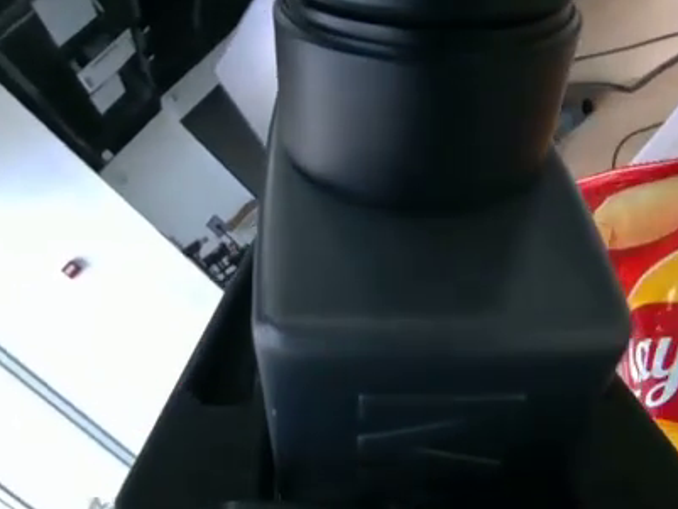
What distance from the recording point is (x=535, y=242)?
2.44 inches

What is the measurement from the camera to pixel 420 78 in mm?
54

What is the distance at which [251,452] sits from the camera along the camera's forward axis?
7.2 centimetres

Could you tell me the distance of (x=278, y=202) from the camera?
6.5 centimetres

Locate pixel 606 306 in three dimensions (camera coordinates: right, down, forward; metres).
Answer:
(0.028, 0.005, 0.057)

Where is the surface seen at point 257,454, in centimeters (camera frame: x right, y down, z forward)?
(-1.1, 2.6, 7.2)

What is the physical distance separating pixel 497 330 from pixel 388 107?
0.025 meters

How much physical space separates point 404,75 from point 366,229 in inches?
0.67

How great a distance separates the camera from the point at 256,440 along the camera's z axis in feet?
0.241

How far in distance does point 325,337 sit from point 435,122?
0.025 metres

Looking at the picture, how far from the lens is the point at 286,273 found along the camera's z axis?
5.8 centimetres

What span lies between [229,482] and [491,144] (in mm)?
52

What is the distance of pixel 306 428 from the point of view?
0.063m

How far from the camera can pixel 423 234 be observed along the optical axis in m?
0.062

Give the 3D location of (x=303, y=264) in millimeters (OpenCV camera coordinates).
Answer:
(-4, 1, 59)

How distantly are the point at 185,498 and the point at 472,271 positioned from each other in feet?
0.146

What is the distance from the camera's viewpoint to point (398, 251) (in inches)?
2.39
